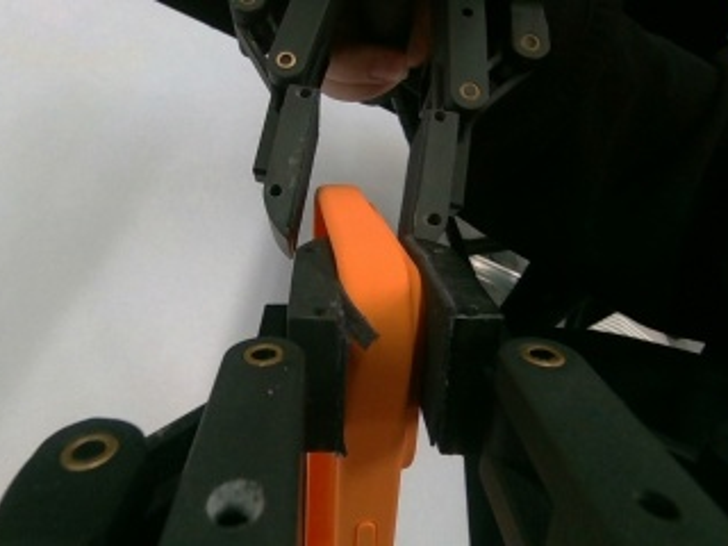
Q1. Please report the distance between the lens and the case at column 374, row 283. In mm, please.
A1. 89 millimetres

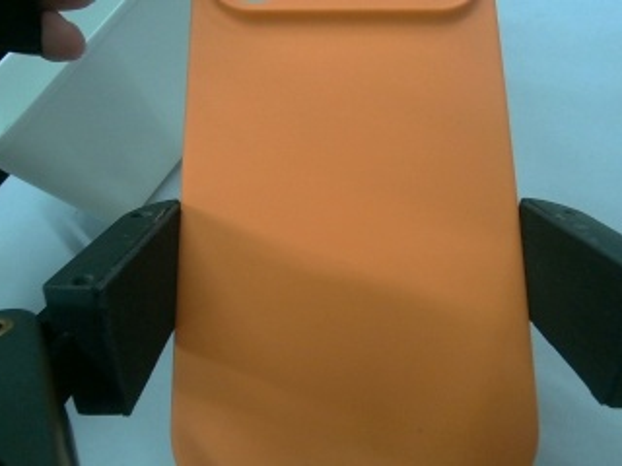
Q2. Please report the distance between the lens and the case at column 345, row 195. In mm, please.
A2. 89 millimetres

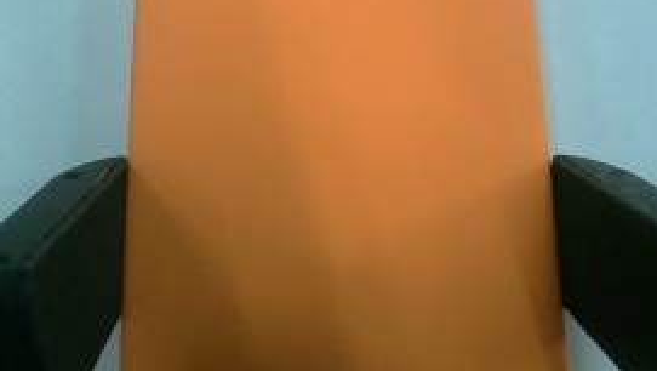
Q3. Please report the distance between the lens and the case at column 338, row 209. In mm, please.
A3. 85 millimetres

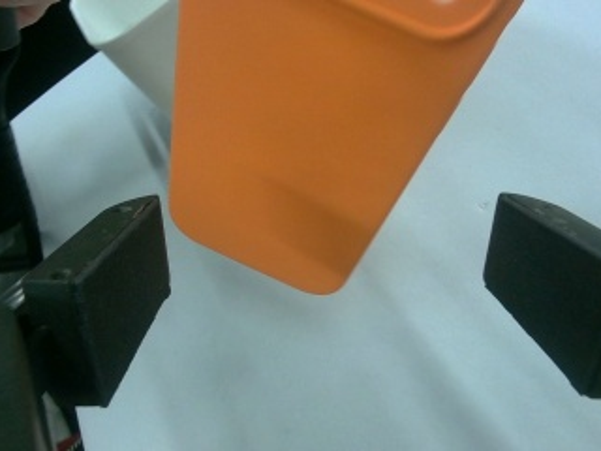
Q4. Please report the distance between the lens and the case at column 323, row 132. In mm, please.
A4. 108 millimetres

